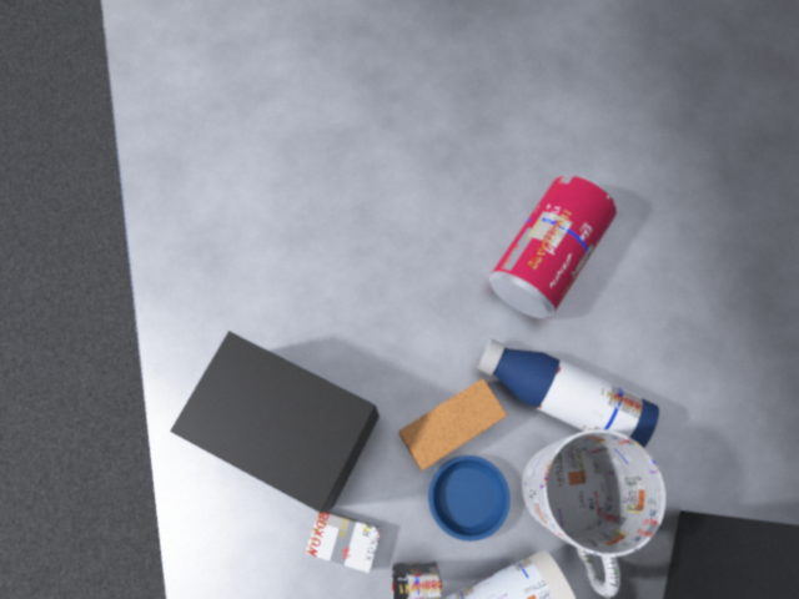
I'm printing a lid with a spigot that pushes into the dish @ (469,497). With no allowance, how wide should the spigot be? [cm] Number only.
6

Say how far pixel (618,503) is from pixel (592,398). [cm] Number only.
9

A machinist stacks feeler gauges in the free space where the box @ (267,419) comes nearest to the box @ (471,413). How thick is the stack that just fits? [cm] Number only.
2

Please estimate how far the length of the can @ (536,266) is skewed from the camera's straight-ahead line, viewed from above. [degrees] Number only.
34

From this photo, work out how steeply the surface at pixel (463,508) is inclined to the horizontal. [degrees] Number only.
0

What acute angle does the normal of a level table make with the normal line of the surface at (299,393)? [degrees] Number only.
0

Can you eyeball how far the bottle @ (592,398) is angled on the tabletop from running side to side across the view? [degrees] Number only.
26

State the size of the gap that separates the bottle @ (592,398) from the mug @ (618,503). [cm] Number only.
1

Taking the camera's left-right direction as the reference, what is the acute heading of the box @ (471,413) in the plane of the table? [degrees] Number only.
32

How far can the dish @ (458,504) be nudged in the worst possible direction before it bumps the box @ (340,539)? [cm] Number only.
4

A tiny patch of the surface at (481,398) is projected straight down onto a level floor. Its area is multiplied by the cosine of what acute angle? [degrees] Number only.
0

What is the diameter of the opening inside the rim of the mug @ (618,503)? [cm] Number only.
8

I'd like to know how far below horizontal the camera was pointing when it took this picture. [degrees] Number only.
74

